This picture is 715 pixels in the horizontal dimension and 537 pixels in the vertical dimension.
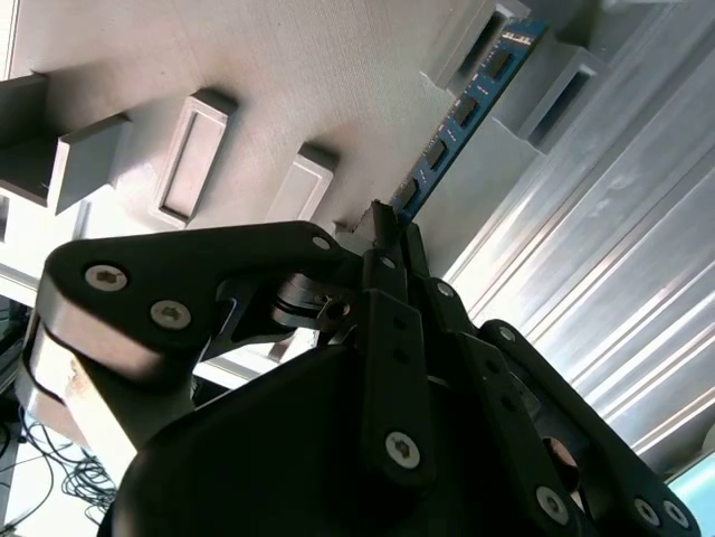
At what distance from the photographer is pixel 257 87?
178mm

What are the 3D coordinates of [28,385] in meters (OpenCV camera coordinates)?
(-0.063, 0.023, 0.085)

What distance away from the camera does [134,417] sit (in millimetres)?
69

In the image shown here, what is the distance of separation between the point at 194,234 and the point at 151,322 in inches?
1.21

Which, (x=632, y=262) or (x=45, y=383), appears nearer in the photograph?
(x=45, y=383)

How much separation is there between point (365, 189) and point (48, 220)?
6.40 inches

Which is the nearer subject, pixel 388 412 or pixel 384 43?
pixel 388 412

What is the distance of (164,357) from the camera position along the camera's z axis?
70 millimetres

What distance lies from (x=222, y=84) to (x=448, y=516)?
17.1 cm

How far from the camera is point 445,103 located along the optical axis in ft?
0.585

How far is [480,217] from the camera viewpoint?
0.204 metres

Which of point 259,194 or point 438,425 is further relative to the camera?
point 259,194

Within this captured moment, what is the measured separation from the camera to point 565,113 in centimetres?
15.6

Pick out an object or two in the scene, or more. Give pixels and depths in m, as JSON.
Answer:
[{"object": "grey fixture plate", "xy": [278, 78], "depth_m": 0.176}]

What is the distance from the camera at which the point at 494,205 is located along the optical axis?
0.658 feet

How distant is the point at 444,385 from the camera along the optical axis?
95 millimetres

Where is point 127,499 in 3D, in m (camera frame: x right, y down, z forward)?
(-0.027, 0.028, 0.053)

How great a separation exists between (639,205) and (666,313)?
7.0 centimetres
